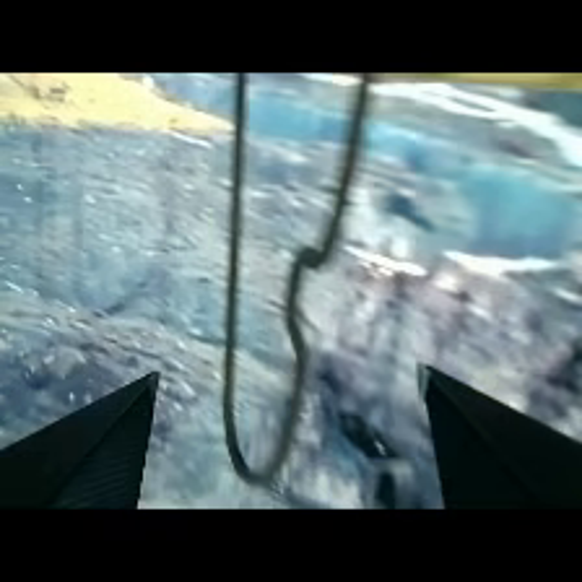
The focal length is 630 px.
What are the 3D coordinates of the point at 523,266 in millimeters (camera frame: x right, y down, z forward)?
(79, -11, 196)

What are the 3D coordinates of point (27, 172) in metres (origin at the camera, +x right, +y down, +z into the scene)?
(-0.101, -0.053, 0.259)

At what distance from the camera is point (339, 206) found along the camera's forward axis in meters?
0.214

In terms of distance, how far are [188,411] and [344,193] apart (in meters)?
0.111

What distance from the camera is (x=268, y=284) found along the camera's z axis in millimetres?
230

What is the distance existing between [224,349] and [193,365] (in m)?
0.016

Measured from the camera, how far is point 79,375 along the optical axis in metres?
0.275

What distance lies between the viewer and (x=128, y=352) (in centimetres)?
26.2

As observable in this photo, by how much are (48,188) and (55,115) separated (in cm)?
3.0

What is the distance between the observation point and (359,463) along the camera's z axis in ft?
0.766

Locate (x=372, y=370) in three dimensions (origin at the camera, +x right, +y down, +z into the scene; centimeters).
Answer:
(3.6, 2.5, 22.3)

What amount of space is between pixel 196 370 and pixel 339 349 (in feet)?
0.201

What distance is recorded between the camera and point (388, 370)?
22.1 cm

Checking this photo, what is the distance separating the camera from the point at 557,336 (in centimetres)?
19.7

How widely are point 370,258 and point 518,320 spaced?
0.170 feet

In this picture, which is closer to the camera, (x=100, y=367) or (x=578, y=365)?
(x=578, y=365)

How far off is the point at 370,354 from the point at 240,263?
5.8 cm

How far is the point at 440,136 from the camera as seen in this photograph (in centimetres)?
19.6

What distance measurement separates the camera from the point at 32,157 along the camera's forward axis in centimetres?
25.6
